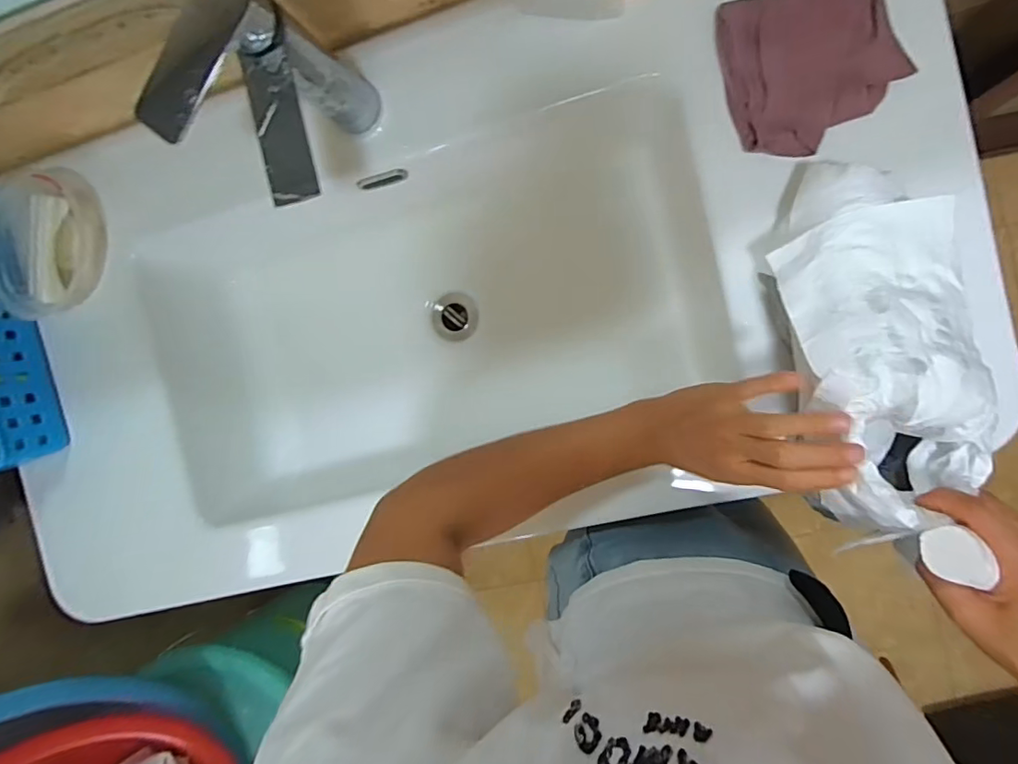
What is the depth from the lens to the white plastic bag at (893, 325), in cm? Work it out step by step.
Edge pixels: (837, 164), (918, 533)
Physical span across the view ≈ 27.3 cm
Span in pixels = √((918 - 837)² + (533 - 164)²) = 378 px
Focal length ≈ 530 px
Distance from the camera = focal length × physical span / span in pixels = 530 × 27.3 / 378 = 38.3 cm
